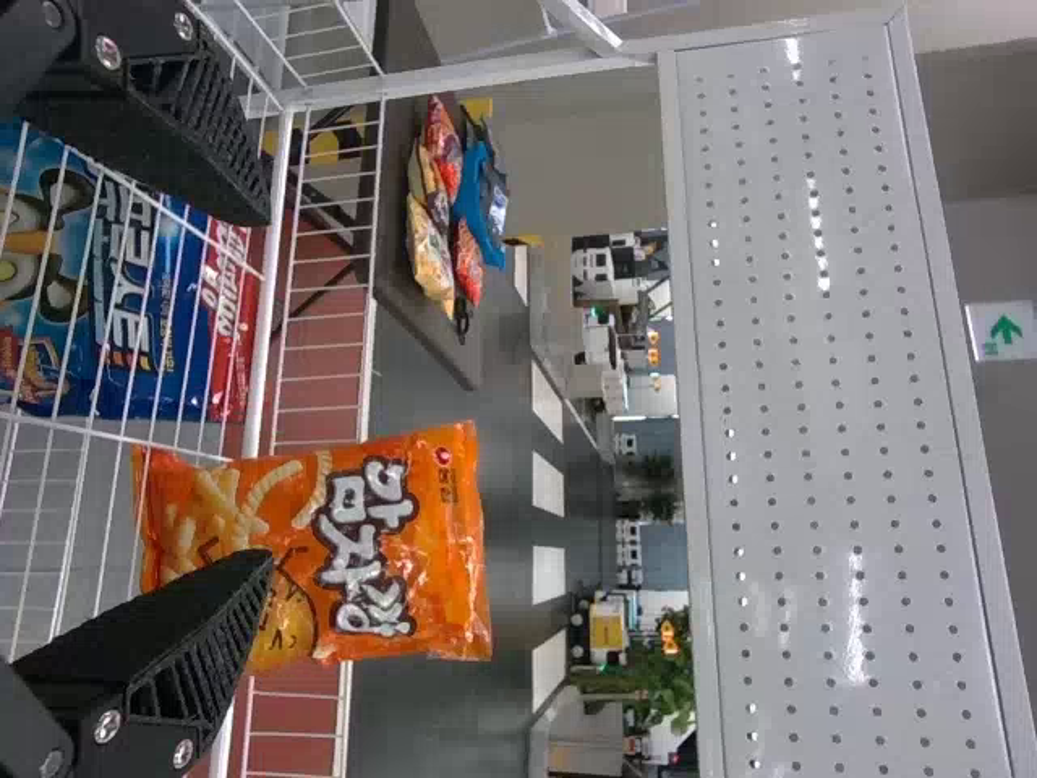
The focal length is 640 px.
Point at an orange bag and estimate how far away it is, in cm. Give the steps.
Position in the image: (368, 525)
Edges: (145, 563), (481, 540)
Span in the image = sqrt((481 - 145)**2 + (563 - 540)**2) = 337 px
Real span ~ 21.5 cm
Depth = focal length * real span / span in the image = 640 * 21.5 / 337 = 40.8 cm
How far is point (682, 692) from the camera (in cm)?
647.2
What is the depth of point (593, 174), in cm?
221.3
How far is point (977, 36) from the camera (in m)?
1.60
